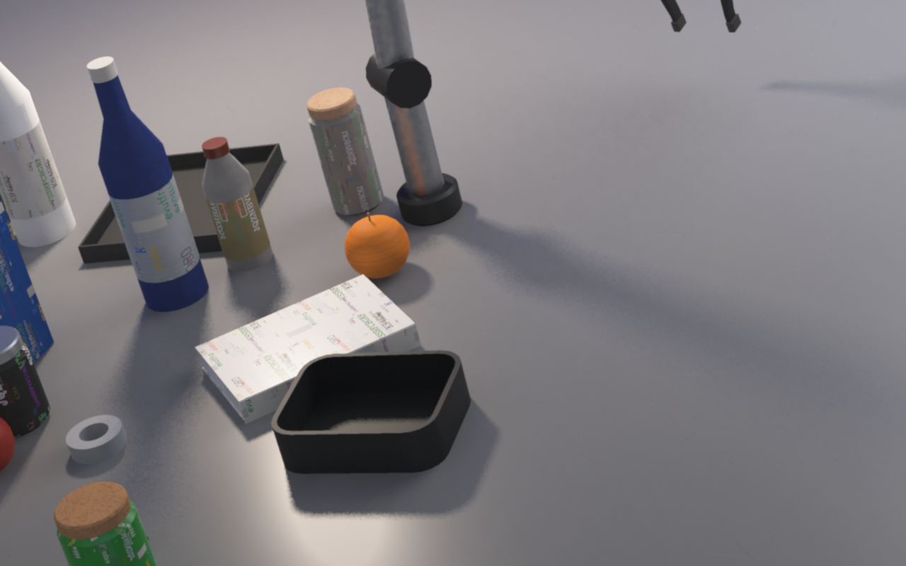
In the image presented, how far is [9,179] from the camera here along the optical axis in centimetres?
247.8

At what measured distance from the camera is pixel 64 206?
2.53m

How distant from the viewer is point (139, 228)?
2.25 m

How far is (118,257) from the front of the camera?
2.44 m

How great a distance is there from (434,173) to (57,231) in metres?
0.52

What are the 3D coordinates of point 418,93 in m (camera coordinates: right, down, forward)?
(-0.039, -0.215, 2.272)

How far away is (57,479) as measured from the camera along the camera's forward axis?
80.78 inches

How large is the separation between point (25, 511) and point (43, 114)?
1010mm

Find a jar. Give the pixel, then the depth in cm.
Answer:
[101,528], 177.1 cm

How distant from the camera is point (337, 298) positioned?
218.9 cm

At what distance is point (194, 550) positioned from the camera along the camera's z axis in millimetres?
1895

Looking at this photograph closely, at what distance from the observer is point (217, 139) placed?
2302 millimetres

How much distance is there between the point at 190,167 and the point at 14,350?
1.886 feet

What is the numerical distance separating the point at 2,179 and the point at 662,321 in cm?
89.8

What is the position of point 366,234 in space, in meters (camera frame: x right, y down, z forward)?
(-0.097, -0.054, 2.228)

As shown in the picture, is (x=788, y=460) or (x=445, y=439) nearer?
(x=788, y=460)

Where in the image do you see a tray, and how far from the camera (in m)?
(372, 412), 2.026 m

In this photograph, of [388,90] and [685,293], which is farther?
[388,90]

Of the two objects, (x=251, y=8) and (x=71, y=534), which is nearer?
(x=71, y=534)
